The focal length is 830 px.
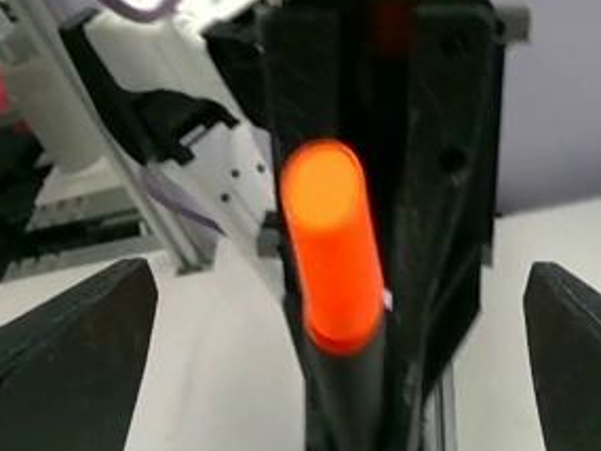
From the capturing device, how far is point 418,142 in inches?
8.72

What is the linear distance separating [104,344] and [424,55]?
5.00 inches

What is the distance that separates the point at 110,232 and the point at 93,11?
64.5cm

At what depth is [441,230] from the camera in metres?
0.221

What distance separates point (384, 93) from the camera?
233mm

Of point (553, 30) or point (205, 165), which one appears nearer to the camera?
point (205, 165)

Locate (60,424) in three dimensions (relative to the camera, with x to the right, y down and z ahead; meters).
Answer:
(-0.031, 0.025, 0.111)

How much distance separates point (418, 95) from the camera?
0.220 meters

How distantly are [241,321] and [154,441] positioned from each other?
0.157m

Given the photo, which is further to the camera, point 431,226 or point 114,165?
point 114,165

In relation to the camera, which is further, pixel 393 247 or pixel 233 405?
pixel 233 405

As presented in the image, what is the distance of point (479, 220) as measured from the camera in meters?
0.252

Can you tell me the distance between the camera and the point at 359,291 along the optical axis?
164 mm

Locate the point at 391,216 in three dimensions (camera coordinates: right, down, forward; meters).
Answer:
(0.026, -0.003, 0.234)

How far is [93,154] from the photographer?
48.80 inches

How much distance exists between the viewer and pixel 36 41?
2.690 ft

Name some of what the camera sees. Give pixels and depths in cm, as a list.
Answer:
- marker (327, 241): 15.4 cm

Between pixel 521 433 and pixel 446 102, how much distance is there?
1.842 ft
